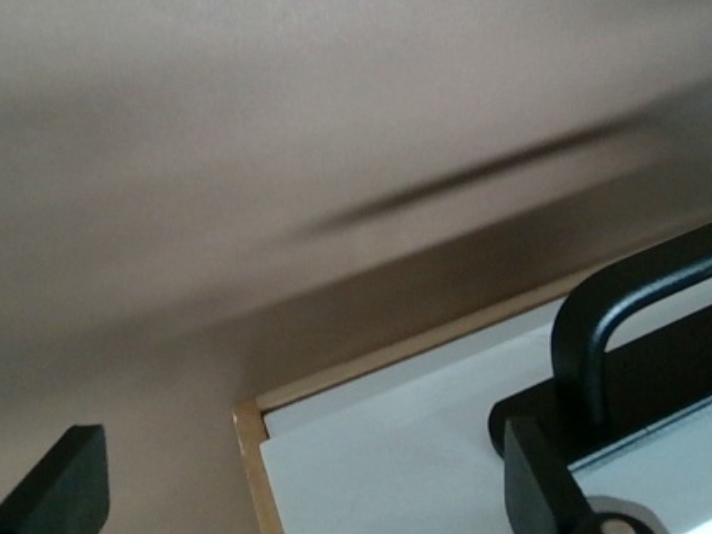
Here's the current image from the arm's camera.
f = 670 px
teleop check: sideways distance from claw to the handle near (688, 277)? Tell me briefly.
Best guess: 10.7 cm right.
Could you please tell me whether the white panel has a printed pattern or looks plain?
The white panel looks plain, with no printed pattern.
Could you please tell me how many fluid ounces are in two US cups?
There are 16 US fluid ounces in two US cups.
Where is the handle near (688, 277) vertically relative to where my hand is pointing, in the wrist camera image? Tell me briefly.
3.3 cm up in the tool frame.
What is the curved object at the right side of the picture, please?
A black handle
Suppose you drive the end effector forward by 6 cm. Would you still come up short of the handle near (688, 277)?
no
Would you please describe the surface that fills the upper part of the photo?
It is a smooth, plain greyish-brown surface with soft shadows across it.
